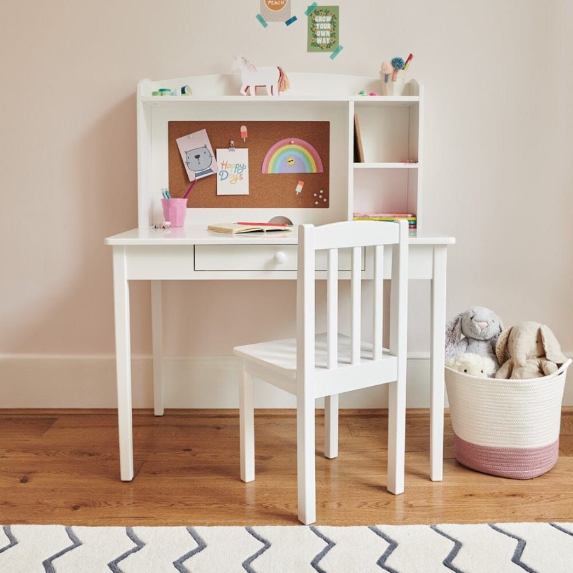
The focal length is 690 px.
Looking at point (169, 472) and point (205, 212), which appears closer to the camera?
point (169, 472)

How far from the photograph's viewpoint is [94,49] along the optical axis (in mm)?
2549

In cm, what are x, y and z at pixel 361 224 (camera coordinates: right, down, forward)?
(19, -16, 175)

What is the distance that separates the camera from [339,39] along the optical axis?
2539mm

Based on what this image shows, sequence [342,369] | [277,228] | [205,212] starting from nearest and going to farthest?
[342,369]
[277,228]
[205,212]

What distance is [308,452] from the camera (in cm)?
174

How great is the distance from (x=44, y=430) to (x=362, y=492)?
1207mm

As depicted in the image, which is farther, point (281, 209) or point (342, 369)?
point (281, 209)

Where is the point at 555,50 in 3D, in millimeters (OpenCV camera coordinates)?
(996, -874, 2557)

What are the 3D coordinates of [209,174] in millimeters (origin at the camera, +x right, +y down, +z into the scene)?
(-285, -418, 2566)

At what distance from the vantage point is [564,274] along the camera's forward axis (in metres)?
2.68

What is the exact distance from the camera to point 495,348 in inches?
89.6

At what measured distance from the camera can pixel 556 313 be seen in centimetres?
270

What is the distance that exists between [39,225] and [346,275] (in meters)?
1.25

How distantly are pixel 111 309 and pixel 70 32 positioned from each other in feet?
3.42

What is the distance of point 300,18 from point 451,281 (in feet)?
3.74

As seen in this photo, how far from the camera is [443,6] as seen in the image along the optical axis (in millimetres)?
2533

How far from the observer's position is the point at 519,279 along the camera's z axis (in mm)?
2680

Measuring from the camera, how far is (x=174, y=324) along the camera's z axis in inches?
106

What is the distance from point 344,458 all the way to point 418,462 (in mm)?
236

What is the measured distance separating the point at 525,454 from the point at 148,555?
113cm

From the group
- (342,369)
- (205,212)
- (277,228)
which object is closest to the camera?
(342,369)

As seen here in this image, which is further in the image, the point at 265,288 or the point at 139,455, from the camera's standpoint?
the point at 265,288
